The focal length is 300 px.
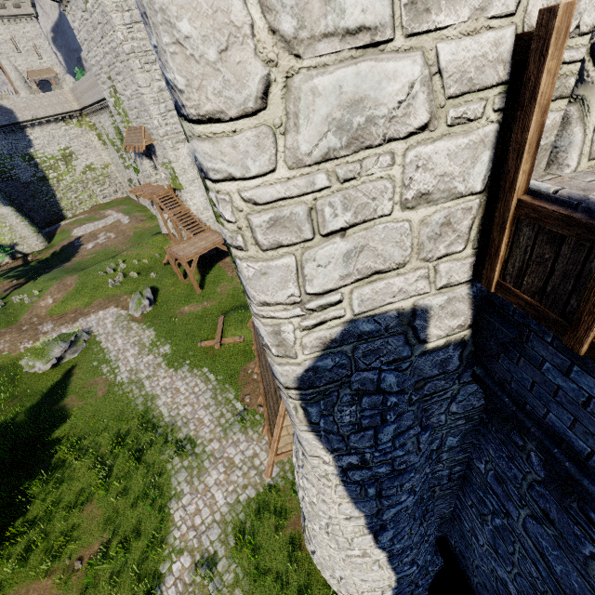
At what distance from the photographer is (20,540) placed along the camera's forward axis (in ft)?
37.7

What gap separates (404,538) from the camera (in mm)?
6504

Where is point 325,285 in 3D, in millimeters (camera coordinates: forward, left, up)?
(3012, -287, 118)

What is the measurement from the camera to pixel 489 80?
229 centimetres

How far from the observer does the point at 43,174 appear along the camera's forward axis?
44219 millimetres

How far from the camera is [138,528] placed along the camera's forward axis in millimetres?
11102

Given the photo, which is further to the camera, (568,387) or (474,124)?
(568,387)

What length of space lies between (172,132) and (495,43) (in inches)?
1014

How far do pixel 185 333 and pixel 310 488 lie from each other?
16.2m

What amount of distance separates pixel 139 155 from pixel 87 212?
86.6 ft

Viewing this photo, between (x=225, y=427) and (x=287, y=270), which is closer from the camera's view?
(x=287, y=270)

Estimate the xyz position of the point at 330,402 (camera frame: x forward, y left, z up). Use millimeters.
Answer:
(4051, -449, -1424)

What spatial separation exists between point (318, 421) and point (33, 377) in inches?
907

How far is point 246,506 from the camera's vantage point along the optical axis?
11.0m

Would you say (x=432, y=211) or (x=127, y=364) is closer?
(x=432, y=211)

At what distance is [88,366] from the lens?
19109 mm

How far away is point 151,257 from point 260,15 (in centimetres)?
3198

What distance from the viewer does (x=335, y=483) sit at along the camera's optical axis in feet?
17.3

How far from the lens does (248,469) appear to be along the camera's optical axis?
1204cm

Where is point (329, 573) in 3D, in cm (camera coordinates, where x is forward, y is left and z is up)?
(812, -88, -752)

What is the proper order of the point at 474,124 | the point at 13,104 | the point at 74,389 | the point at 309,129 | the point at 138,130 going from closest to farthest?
the point at 309,129 → the point at 474,124 → the point at 74,389 → the point at 138,130 → the point at 13,104

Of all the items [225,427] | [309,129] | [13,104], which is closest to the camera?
[309,129]

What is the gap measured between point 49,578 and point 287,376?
45.7 ft
